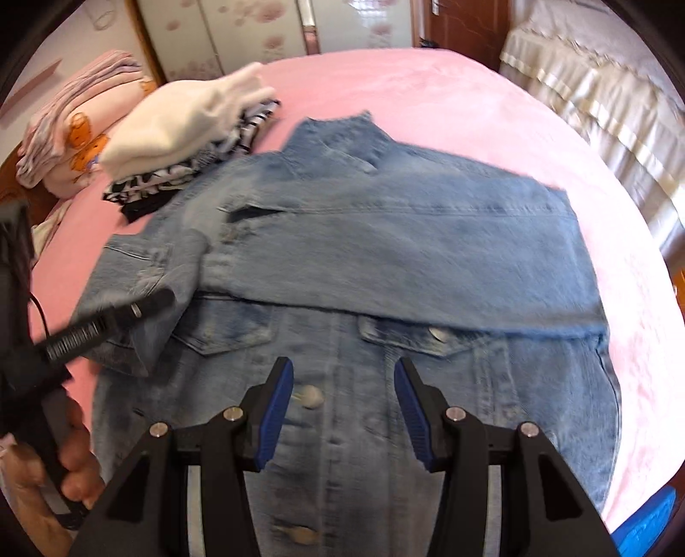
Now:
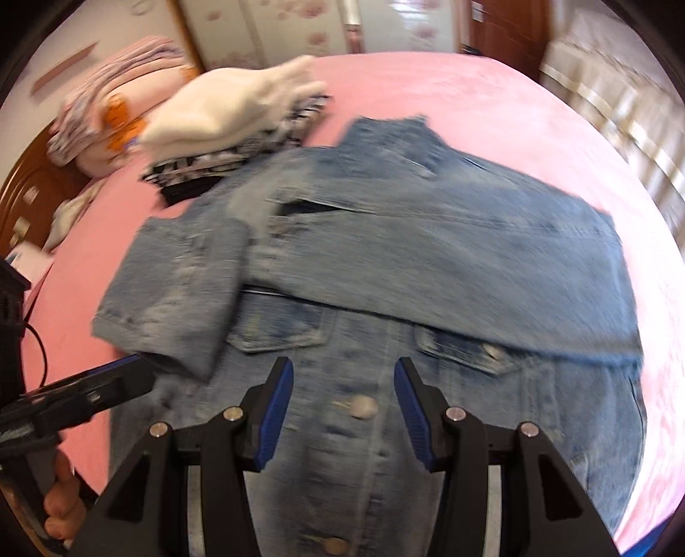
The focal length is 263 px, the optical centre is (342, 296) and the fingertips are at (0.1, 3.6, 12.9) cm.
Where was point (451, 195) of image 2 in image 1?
[393, 187]
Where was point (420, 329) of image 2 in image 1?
[362, 318]
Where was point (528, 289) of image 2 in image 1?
[474, 270]
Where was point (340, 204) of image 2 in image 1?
[285, 207]
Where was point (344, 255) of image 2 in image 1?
[289, 255]
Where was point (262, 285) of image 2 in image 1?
[215, 290]
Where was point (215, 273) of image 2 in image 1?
[173, 283]
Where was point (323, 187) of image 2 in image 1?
[270, 192]
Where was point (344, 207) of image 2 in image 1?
[288, 208]
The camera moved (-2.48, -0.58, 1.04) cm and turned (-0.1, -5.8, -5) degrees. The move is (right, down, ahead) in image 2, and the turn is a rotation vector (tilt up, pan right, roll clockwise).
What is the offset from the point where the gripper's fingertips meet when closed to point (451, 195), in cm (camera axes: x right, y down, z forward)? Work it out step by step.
Match in image 1: (393, 187)
Lens distortion: too large to triangulate
Estimated depth: about 26.0 cm
Right of the camera: about 12.1 cm
Down from the camera: about -11.2 cm
From the fingertips = (right, down, depth) - fingertips = (12.1, -11.2, 26.0) - (0.1, 3.6, 12.9) = (12.0, -14.8, 13.1) cm
Between the fingers? no
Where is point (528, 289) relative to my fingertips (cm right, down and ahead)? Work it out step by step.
Match in image 1: (474, 270)
Lens distortion: too large to triangulate
Estimated depth: about 19.4 cm
Right of the camera: about 16.8 cm
Down from the camera: about -0.6 cm
From the fingertips = (right, down, depth) - fingertips = (16.8, -0.6, 19.4) - (0.1, 3.6, 12.9) = (16.7, -4.2, 6.5) cm
Between the fingers? no
